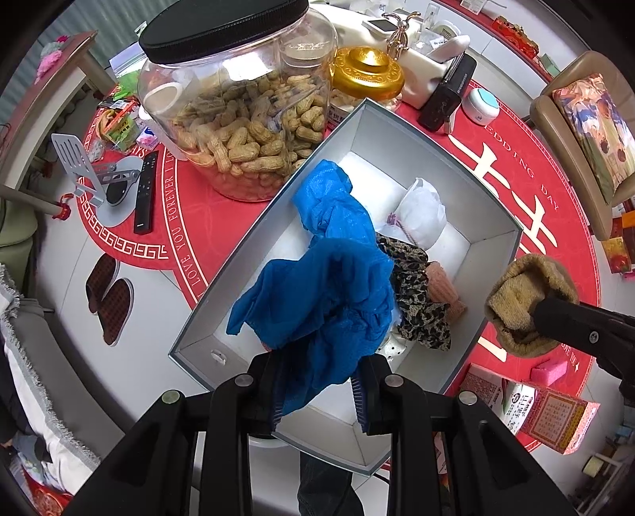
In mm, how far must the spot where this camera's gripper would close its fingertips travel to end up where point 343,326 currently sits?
46

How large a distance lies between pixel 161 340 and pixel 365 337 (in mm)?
822

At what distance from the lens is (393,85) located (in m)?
0.196

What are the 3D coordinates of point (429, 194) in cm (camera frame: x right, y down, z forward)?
(11.2, -7.7, 22.3)

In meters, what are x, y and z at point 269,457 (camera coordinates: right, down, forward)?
(-0.173, 0.647, 0.655)

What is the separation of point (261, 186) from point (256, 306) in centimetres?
17.1

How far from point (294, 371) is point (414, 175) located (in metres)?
0.242

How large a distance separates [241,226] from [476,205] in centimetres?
26.1

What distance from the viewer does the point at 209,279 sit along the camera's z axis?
0.859 feet

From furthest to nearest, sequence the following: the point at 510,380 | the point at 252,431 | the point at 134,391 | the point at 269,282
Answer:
the point at 134,391 → the point at 510,380 → the point at 269,282 → the point at 252,431

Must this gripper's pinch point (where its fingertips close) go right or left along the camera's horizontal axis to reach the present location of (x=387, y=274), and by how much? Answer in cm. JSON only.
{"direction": "right", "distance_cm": 2.5}

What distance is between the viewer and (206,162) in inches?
7.06

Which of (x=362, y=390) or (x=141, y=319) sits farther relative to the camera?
(x=141, y=319)

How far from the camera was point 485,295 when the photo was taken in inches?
7.65

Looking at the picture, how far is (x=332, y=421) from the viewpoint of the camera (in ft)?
0.783

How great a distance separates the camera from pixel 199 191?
0.269 meters

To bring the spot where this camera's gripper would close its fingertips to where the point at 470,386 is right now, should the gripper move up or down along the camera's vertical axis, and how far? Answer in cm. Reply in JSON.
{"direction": "down", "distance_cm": 11.4}

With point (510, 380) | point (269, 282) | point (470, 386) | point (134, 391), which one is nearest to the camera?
point (269, 282)

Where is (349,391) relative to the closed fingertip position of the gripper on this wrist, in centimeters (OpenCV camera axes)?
(3.5, 10.5, 12.7)

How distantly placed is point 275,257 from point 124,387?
932mm

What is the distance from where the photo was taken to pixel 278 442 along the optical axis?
0.388 m

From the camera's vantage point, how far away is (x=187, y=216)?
266 millimetres

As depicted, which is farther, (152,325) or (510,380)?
(152,325)

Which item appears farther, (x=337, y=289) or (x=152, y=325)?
(x=152, y=325)

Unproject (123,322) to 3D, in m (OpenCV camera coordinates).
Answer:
(-0.695, 0.184, 0.646)

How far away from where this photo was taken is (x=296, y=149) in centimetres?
22.3

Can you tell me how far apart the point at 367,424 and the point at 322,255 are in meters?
0.058
